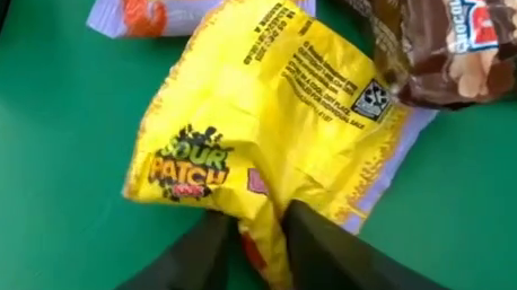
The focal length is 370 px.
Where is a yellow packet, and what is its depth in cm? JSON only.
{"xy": [274, 125], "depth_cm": 9.4}
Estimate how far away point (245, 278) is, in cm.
10.0
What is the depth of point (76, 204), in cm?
11.5
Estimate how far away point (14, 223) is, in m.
0.12
